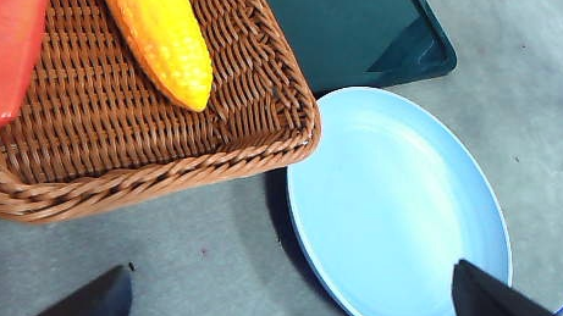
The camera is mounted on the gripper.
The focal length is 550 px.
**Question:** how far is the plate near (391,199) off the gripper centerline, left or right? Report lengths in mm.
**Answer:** right 75 millimeters

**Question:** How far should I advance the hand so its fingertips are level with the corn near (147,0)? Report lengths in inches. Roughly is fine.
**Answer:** 9 inches

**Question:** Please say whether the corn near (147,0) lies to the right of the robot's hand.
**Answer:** no

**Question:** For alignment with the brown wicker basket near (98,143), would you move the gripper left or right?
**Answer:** left

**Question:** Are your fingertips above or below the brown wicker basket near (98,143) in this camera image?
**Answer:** below

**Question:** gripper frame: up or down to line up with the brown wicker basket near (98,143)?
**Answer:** down

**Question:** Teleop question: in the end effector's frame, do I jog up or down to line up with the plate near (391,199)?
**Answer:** down

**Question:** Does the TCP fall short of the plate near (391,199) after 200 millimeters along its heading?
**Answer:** yes

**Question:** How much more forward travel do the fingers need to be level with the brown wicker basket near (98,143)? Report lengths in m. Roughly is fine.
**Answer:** 0.19 meters

